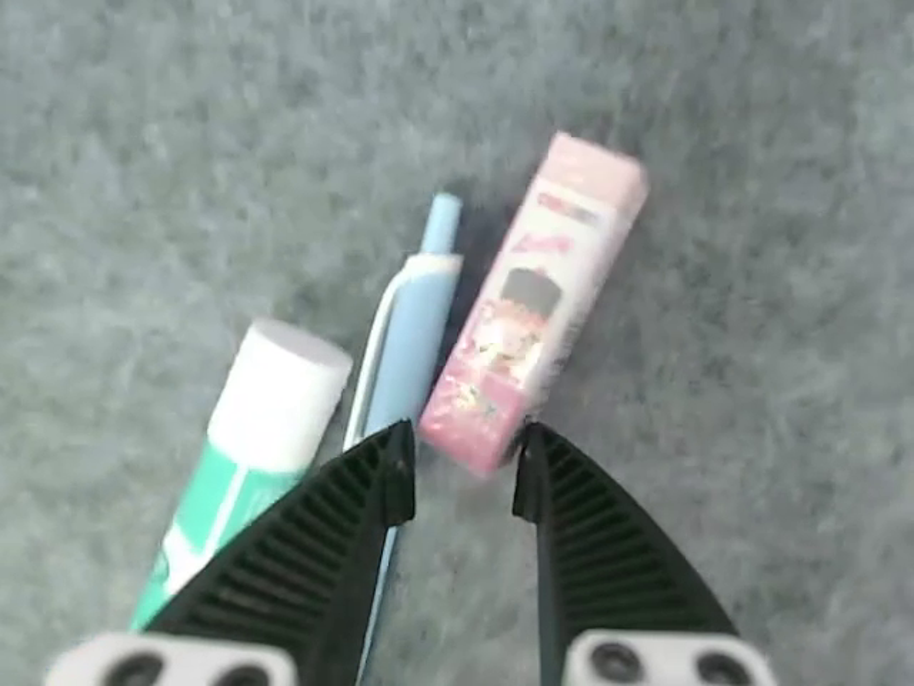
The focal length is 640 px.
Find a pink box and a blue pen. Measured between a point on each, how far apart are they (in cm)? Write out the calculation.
Pink box: at (537, 322), depth: about 12.0 cm
Blue pen: at (406, 330), depth: about 13.0 cm
Offset across the image: about 2.6 cm
Depth offset = 13.0 - 12.0 = 1.0 cm
Distance = sqrt(offset across the image^2 + depth offset^2) = sqrt(2.6^2 + 1.0^2) = 2.8 cm
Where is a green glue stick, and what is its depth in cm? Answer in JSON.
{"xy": [234, 458], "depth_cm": 12.3}
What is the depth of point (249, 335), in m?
0.123
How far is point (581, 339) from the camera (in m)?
0.136
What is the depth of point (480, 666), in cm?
14.6
